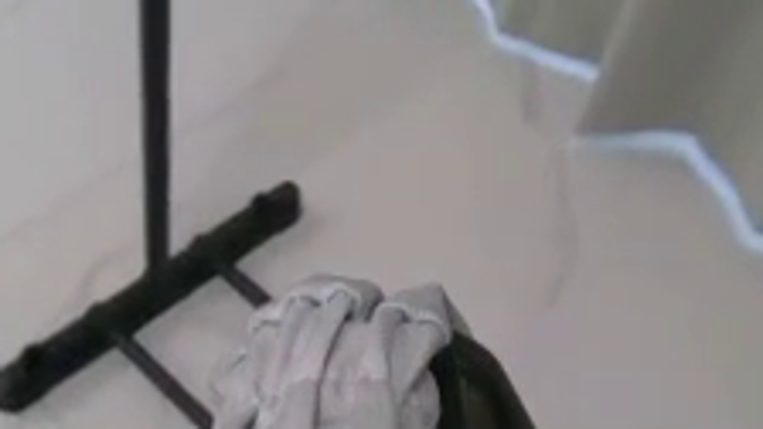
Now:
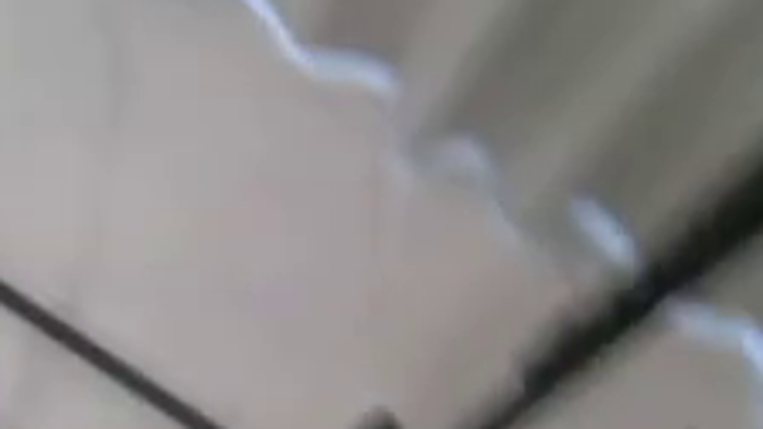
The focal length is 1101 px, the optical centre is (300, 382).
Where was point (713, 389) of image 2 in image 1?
out of view
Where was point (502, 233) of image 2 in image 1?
out of view
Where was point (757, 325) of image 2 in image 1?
out of view
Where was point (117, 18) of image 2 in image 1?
[569, 189]
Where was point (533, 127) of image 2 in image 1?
out of view
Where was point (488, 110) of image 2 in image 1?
out of view
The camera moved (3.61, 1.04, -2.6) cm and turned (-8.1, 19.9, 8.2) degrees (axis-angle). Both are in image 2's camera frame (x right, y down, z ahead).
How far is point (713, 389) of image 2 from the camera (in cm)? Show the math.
In image 1: out of view, so can't triangulate
Estimated depth ≈ 138.6 cm
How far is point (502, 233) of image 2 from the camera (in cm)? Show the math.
In image 1: out of view, so can't triangulate
Estimated depth ≈ 137.2 cm
